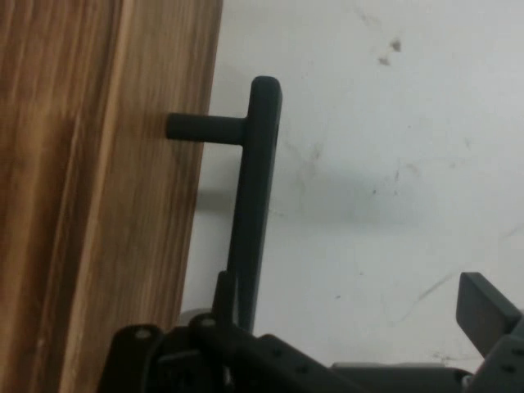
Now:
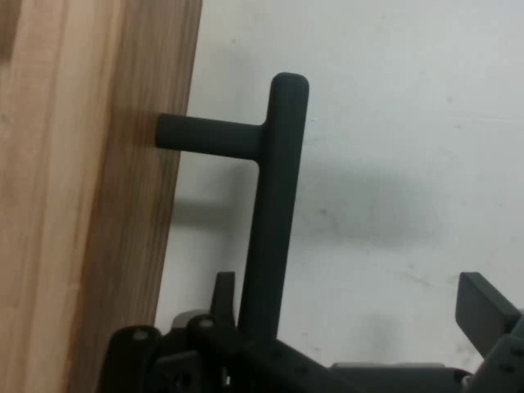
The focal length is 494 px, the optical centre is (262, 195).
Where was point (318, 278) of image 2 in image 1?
out of view
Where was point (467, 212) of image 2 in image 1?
out of view
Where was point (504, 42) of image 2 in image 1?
out of view
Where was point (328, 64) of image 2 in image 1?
out of view
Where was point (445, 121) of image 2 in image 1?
out of view
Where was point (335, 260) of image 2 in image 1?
out of view
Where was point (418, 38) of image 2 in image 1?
out of view
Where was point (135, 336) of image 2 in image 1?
on the gripper
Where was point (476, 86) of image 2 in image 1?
out of view
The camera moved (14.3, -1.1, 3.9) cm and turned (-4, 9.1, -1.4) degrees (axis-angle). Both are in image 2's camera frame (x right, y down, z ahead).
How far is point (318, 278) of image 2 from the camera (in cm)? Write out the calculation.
Match in image 1: out of view, so can't triangulate
Depth ≈ 25.7 cm
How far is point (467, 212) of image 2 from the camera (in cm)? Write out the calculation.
Match in image 1: out of view, so can't triangulate
Depth ≈ 25.9 cm
